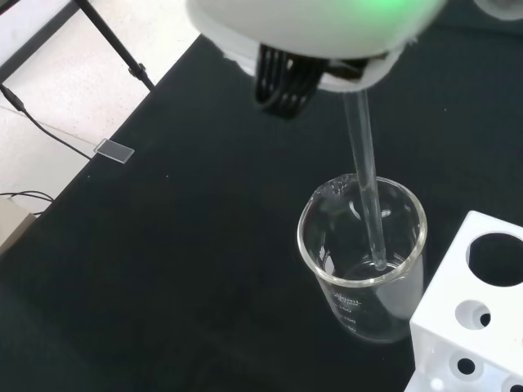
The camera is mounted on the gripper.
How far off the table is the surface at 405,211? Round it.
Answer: 9cm.
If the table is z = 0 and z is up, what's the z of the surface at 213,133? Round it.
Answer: 0cm.
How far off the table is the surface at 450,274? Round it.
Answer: 9cm.
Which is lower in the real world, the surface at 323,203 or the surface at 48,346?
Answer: The surface at 48,346.
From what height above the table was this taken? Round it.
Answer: 33cm.
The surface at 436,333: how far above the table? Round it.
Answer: 9cm.
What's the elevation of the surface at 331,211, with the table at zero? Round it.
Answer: 8cm.
